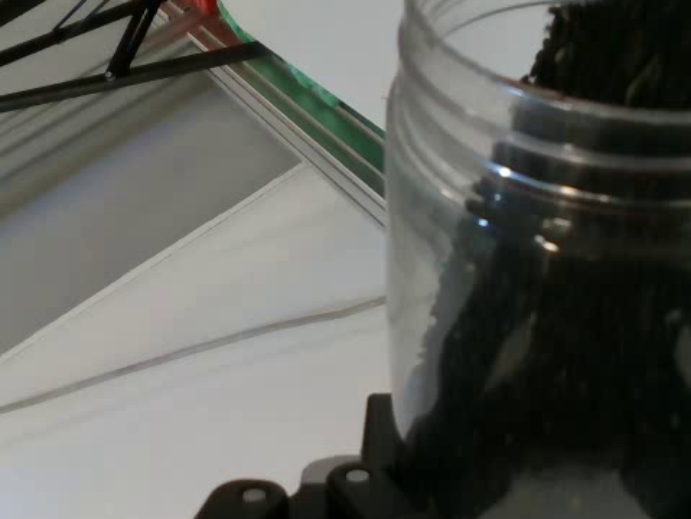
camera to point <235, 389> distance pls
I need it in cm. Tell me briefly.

Roughly 79 centimetres.

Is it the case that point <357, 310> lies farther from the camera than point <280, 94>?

no

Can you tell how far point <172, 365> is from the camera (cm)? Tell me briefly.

Maybe 83 centimetres.

